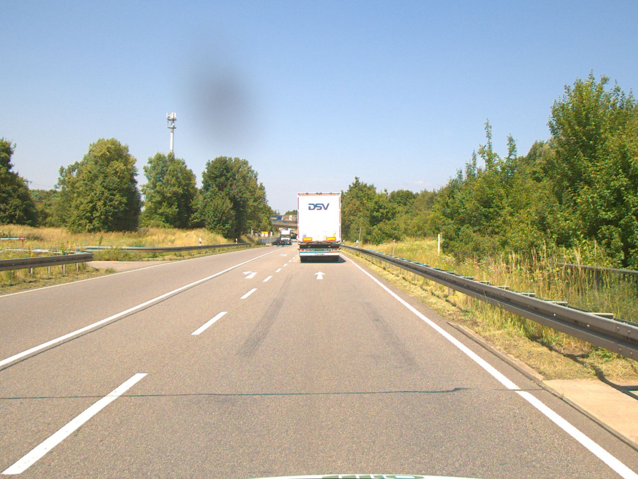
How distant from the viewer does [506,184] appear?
26.4 m

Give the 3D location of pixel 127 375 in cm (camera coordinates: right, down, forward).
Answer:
(-210, 142, 712)

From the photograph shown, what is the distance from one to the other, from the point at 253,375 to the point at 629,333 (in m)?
3.88

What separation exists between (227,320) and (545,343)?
226 inches

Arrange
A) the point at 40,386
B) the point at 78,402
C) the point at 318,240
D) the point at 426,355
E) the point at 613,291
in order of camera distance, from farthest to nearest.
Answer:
the point at 318,240 → the point at 426,355 → the point at 613,291 → the point at 40,386 → the point at 78,402

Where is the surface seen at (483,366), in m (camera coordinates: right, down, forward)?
(1.97, 1.44, 7.66)

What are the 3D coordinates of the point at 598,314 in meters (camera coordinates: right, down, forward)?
(3.17, 0.81, 7.21)

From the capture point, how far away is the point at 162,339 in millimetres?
9560

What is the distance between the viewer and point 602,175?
16.0m

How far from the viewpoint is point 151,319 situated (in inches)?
468

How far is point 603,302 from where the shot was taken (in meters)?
7.66

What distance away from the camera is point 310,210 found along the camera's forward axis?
3731cm

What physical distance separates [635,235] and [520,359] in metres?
8.70

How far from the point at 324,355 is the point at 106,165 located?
6873 cm

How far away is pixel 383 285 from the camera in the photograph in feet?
66.2

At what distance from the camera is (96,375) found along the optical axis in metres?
7.10

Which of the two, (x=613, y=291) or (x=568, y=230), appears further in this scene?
(x=568, y=230)

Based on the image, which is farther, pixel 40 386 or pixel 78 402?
pixel 40 386

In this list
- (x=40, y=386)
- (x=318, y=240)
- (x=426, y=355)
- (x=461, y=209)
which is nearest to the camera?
(x=40, y=386)

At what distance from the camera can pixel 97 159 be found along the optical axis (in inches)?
2936

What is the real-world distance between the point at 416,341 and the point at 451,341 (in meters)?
0.51

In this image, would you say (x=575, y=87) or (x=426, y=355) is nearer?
(x=426, y=355)

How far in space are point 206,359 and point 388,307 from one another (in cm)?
675
